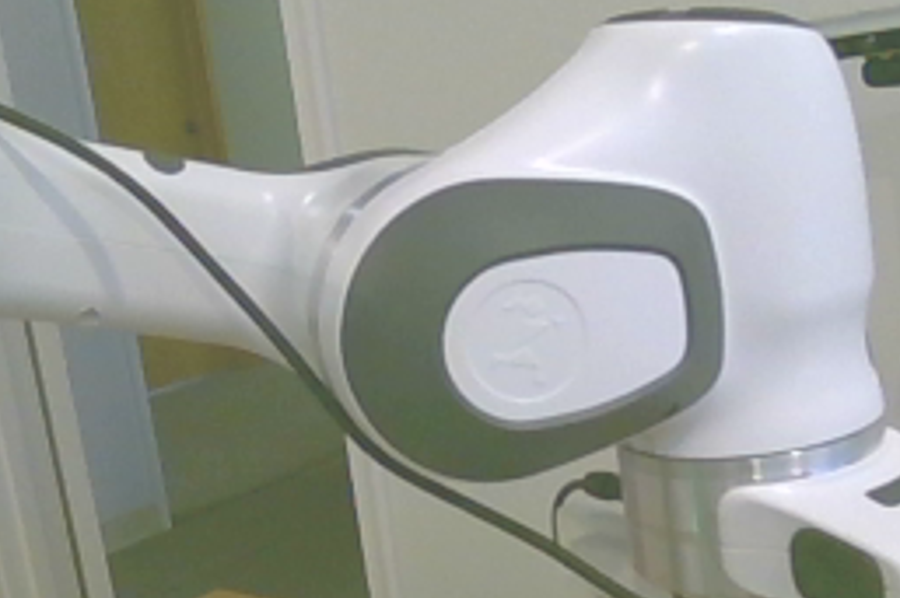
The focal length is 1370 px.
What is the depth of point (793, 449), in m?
0.41
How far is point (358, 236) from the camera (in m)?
0.38
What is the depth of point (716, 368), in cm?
39.5
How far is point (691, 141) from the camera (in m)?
0.39
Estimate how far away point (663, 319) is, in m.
0.38
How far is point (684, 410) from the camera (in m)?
0.41
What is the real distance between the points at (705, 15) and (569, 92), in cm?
4.3
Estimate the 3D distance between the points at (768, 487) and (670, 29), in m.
0.14
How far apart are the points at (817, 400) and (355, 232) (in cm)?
14.6
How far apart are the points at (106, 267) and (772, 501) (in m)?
0.23
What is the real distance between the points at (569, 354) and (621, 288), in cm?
2.3
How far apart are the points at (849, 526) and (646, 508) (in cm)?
6.7
